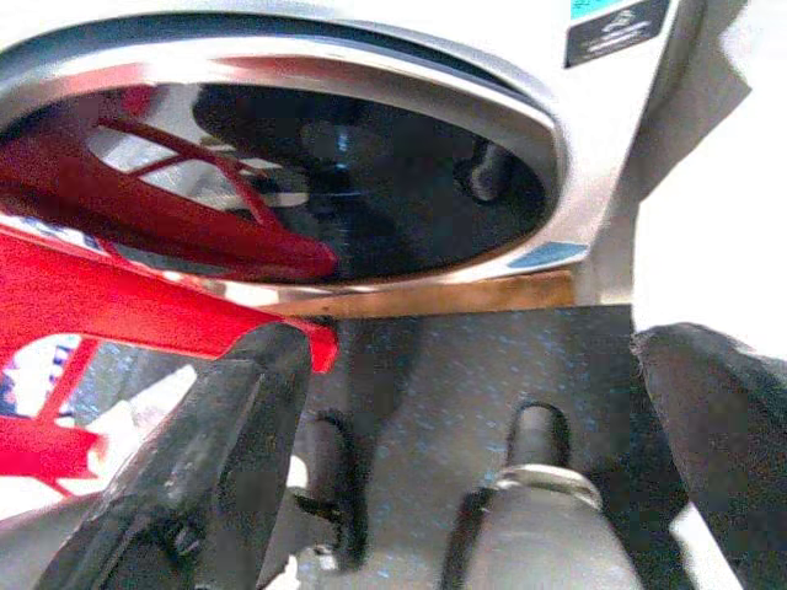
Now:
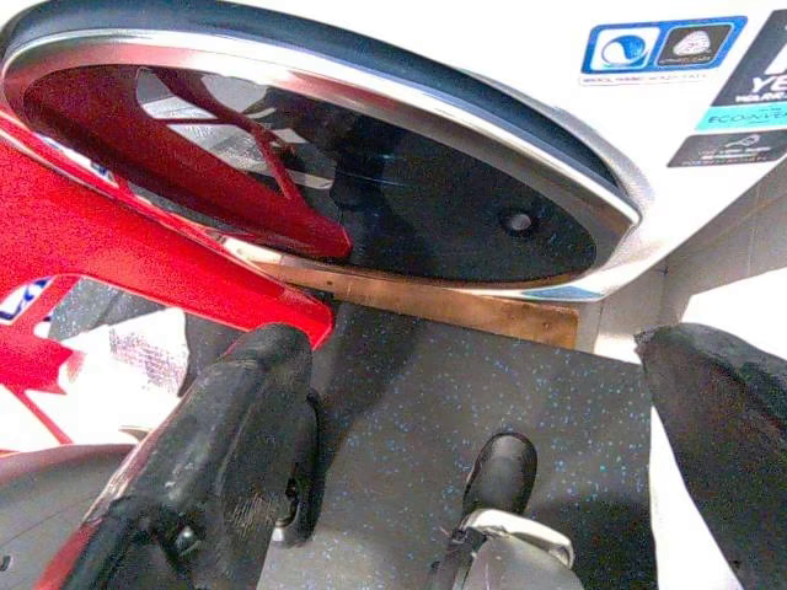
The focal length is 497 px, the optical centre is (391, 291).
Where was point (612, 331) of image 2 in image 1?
[610, 285]
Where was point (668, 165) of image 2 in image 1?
[564, 67]
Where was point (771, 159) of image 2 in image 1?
[655, 34]
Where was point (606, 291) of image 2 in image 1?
[586, 241]
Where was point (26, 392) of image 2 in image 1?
[58, 481]
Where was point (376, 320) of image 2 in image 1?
[377, 329]
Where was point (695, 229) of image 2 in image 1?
[627, 136]
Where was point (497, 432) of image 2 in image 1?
[519, 405]
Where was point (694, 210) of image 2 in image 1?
[615, 113]
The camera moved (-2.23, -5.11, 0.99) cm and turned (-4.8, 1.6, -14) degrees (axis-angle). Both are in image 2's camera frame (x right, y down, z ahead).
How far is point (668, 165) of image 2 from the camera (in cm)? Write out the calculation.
Same point in image 1: (564, 67)
Lens distortion: small
With the camera's turn undone = (564, 67) rotated by (4.8, -1.6, 14) degrees = (610, 67)
Disparity in y = 67 - 165 = -98 px
Pixels from centre = 67 - 291 = -224 px
Depth = (focal length * move down - pixels from centre * move ahead) / disparity = (497 * (-5.11) - (-224) * 0.99) / (-98) = (-2539.67 - (-221.76)) / (-98) = -2317.91 / (-98) = 23.7 cm
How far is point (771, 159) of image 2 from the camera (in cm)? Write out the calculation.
Same point in image 1: (655, 34)
Lens distortion: small
With the camera's turn undone = (655, 34) rotated by (4.8, -1.6, 14) degrees = (709, 57)
Disparity in y = 57 - 159 = -102 px
Pixels from centre = 57 - 291 = -234 px
Depth = (focal length * move down - pixels from centre * move ahead) / disparity = (497 * (-5.11) - (-234) * 0.99) / (-102) = (-2539.67 - (-231.66)) / (-102) = -2308.01 / (-102) = 22.6 cm
